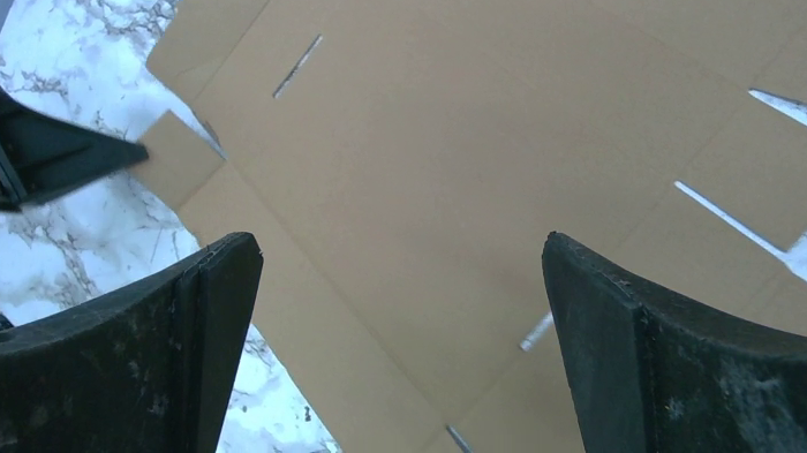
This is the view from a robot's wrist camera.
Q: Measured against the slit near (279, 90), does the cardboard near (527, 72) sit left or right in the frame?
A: Right
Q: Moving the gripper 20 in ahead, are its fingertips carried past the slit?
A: Yes
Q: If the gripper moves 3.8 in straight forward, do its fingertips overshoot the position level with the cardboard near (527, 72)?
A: No
